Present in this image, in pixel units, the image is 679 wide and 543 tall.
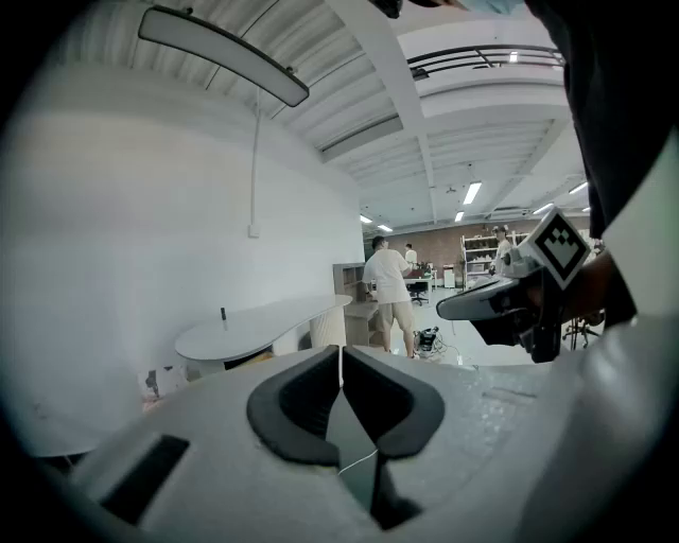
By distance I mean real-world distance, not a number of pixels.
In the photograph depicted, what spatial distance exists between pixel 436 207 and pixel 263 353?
5484 millimetres

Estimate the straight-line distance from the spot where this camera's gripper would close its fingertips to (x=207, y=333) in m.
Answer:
0.833

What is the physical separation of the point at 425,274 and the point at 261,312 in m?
4.061

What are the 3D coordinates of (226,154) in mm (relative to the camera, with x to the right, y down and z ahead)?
(-850, -867, 894)

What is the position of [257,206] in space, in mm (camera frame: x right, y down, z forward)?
(-658, -506, 1145)

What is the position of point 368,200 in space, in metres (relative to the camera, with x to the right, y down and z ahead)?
(0.745, -1.779, 3.913)

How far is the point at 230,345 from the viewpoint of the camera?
0.503 meters

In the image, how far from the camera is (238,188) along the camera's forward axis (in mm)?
1002

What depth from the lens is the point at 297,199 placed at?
60.03 inches

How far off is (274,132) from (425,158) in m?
2.008

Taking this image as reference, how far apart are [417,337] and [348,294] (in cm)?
123.6

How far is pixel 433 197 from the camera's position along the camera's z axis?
337.6cm

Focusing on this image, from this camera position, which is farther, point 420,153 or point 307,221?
point 420,153

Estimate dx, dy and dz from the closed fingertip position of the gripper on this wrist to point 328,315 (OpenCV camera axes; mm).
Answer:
(-93, 287, 1039)

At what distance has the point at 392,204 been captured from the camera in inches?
161.04

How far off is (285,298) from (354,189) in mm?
2314

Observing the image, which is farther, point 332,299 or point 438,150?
point 438,150

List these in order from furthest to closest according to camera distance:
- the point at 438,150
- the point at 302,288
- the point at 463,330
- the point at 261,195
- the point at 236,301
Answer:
the point at 463,330 > the point at 438,150 > the point at 302,288 > the point at 261,195 > the point at 236,301

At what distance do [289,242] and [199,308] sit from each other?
0.890 m

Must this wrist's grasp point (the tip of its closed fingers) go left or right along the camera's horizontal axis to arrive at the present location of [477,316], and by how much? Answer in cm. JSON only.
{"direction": "right", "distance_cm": 14.5}

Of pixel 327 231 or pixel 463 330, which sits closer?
pixel 327 231

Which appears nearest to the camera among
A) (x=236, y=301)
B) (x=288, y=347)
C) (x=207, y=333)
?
(x=207, y=333)

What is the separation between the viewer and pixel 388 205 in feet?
13.596

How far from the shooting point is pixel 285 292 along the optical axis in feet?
4.432

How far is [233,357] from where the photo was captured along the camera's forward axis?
1.417 feet

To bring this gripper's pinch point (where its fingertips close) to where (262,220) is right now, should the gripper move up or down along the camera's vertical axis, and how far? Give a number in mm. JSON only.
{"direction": "up", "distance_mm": 454}

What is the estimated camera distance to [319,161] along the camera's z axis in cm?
187.1
